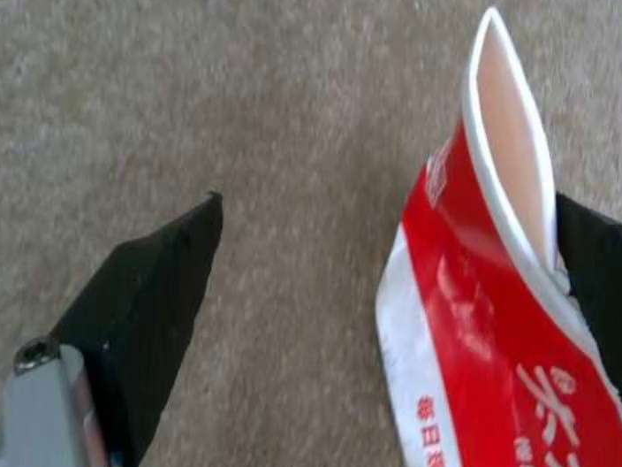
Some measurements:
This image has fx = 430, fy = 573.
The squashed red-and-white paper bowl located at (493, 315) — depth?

Roughly 140 mm from the viewpoint.

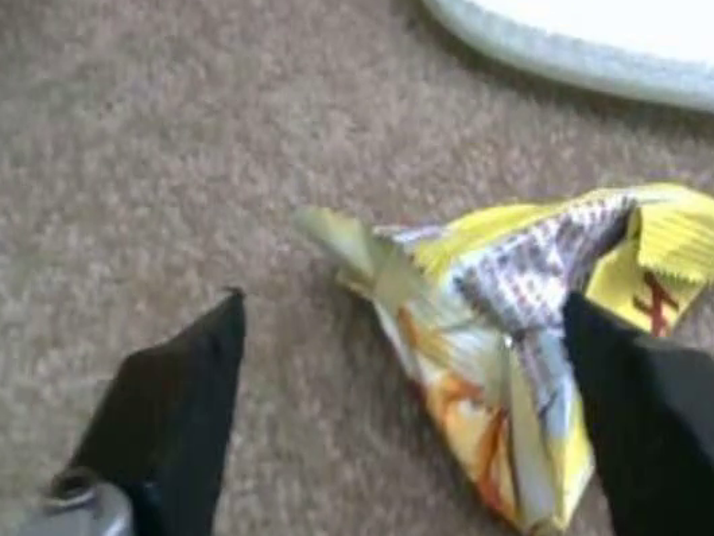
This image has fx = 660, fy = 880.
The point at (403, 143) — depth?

Roughly 210 mm from the viewpoint.

